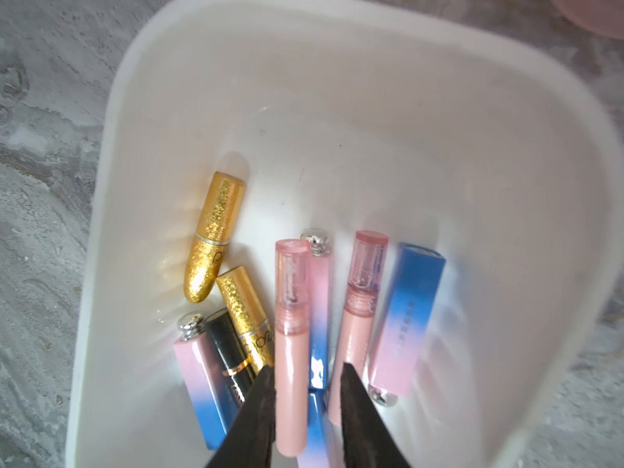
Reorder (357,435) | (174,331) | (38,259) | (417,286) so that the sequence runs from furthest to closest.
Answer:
(38,259)
(174,331)
(417,286)
(357,435)

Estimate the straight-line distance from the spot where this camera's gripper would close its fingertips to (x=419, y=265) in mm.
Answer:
68

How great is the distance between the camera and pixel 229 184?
5.44 inches

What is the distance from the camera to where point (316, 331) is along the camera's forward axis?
0.136 m

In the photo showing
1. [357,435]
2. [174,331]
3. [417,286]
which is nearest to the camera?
[357,435]

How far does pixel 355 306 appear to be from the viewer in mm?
134

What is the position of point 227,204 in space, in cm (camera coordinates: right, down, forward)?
(-4.5, -1.5, 13.9)

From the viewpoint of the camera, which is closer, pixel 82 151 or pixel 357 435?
pixel 357 435

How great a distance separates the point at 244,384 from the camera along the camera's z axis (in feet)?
0.467

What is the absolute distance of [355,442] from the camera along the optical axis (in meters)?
0.067

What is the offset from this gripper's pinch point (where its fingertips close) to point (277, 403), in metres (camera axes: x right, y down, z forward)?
(-0.014, 0.017, 0.014)

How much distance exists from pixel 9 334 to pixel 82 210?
5.37 inches

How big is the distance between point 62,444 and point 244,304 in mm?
239

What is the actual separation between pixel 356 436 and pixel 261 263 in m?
0.106

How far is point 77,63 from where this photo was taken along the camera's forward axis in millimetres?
167

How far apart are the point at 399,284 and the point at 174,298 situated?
0.125m

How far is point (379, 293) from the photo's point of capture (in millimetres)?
138

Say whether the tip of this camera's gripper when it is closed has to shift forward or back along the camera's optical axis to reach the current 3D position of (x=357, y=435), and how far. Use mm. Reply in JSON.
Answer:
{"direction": "back", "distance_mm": 29}

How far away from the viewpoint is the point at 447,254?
136mm

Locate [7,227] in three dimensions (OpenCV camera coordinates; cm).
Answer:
(-23.7, -0.5, 20.1)

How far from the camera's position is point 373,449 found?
0.198 feet

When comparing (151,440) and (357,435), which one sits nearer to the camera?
(357,435)

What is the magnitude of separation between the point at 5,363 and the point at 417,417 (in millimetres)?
334

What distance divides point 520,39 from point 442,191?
7.0 centimetres

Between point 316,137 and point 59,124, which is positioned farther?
point 59,124

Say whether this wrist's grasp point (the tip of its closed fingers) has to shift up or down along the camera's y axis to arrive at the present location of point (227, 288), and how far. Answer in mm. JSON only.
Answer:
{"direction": "up", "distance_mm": 22}

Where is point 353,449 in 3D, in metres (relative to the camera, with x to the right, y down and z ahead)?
(0.011, 0.053, 0.070)
